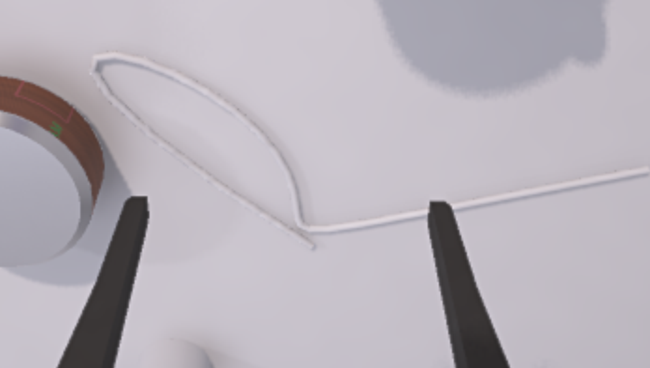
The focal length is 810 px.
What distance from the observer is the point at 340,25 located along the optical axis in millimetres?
333

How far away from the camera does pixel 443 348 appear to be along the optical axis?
1.485ft

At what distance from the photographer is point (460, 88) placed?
1.159 ft

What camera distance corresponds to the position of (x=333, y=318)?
1.432 ft

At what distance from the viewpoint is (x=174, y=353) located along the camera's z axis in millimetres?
434
